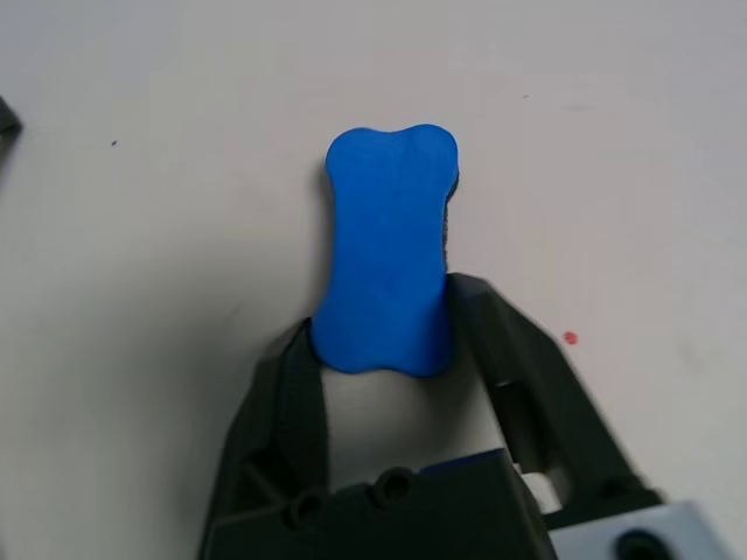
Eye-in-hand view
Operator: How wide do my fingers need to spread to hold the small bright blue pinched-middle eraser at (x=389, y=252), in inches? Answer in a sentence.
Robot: Edge to edge, the small bright blue pinched-middle eraser at (x=389, y=252) spans 1.3 inches.
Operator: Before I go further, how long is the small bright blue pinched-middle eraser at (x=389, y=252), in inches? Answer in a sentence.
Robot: Lengthwise, the small bright blue pinched-middle eraser at (x=389, y=252) comes in at around 2.8 inches.
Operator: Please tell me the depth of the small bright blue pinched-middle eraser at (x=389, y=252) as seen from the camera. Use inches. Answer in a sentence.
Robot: From where the picture was taken, the small bright blue pinched-middle eraser at (x=389, y=252) is about 5.2 inches away.
